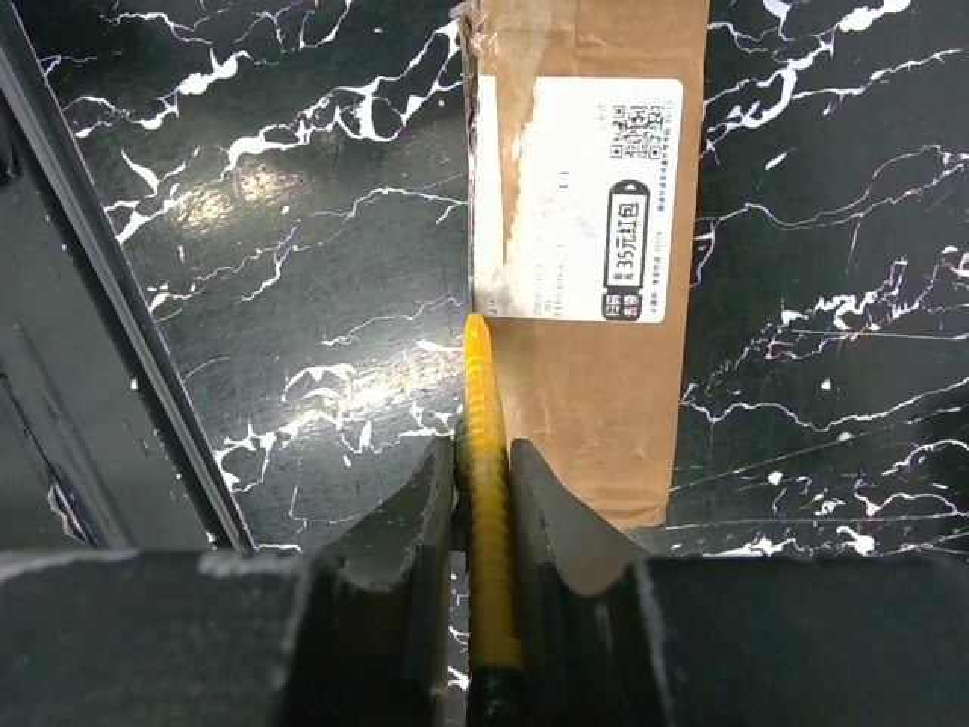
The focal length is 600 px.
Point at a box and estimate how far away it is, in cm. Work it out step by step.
Location: (583, 90)
Edge pixels: (471, 263), (689, 263)
Span in pixels = 689 - 471 = 218 px
Real span ≈ 7.1 cm
Distance = focal length × real span / span in pixels = 600 × 7.1 / 218 = 19.5 cm
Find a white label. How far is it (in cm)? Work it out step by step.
Location: (583, 256)
Edge pixels: (572, 318), (579, 77)
Span in pixels = √((579 - 572)² + (318 - 77)²) = 241 px
Real span ≈ 7.5 cm
Distance = focal length × real span / span in pixels = 600 × 7.5 / 241 = 18.7 cm
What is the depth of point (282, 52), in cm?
25.3
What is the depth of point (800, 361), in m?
0.267
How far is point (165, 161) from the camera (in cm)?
26.5
